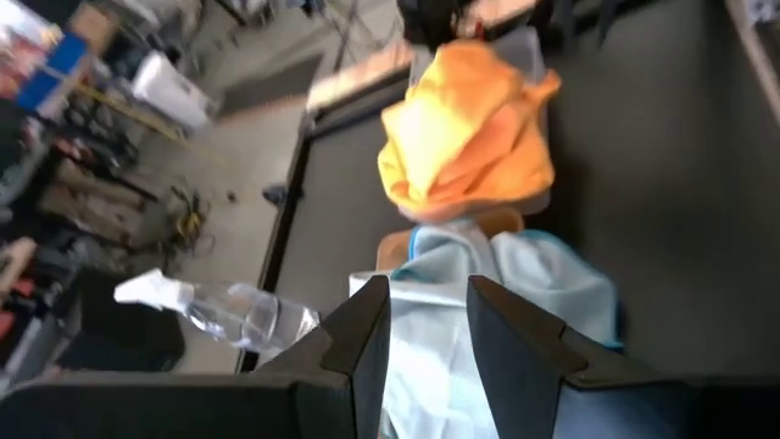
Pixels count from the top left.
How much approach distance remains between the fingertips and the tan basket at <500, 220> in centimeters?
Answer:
Moving straight along its axis, the tool tip reaches the level of the tan basket at <500, 220> after 30.4 cm.
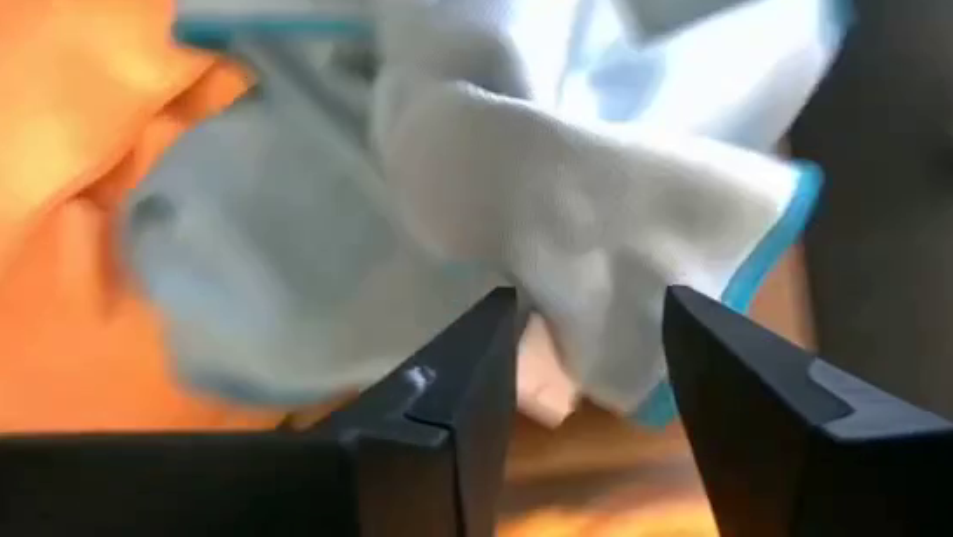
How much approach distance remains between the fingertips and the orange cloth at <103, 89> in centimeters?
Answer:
Moving straight along its axis, the tool tip reaches the level of the orange cloth at <103, 89> after 15.5 cm.
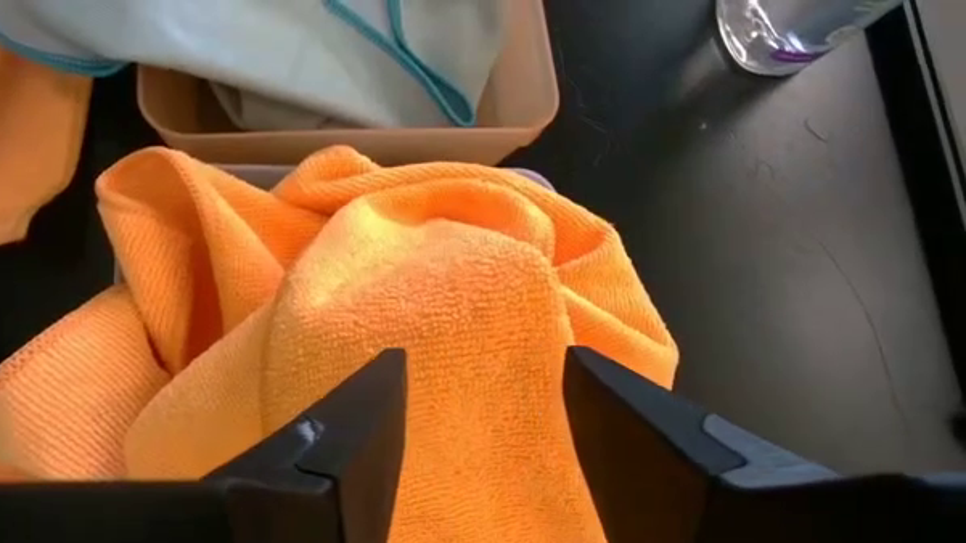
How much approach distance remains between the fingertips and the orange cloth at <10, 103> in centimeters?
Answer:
Moving straight along its axis, the tool tip reaches the level of the orange cloth at <10, 103> after 16.9 cm.
